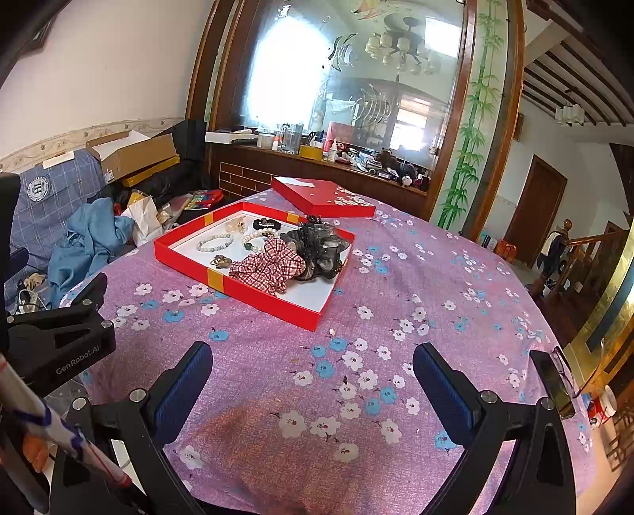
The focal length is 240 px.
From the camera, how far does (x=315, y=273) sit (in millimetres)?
351

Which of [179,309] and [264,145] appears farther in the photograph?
[264,145]

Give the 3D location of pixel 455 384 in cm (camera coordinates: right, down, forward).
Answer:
(5.1, 4.0, 7.0)

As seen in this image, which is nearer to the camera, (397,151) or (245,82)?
(397,151)

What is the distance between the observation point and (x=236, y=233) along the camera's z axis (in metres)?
0.429

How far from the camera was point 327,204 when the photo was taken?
595 mm

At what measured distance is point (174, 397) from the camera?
0.214ft

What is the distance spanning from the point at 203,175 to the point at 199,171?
38mm

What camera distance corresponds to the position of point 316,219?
0.444 metres

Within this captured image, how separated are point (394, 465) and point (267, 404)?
0.124m

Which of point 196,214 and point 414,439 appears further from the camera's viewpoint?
point 196,214

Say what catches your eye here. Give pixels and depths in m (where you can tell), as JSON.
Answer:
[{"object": "red open box", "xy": [254, 293], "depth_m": 0.278}, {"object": "dark gauze scrunchie", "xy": [317, 250], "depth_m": 0.347}, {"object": "white bead bracelet", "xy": [215, 243]}, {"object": "phone", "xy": [555, 380]}, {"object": "red checked scrunchie", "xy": [270, 269], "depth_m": 0.304}, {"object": "red lid", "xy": [321, 197], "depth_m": 0.636}]

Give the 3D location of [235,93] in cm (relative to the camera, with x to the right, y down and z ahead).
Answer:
(-47.6, -110.2, 113.2)

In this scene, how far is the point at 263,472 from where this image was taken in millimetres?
132

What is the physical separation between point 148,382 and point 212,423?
0.240ft

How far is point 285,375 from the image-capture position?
8.56 inches

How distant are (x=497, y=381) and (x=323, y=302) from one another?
0.283m

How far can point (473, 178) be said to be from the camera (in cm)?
90.8
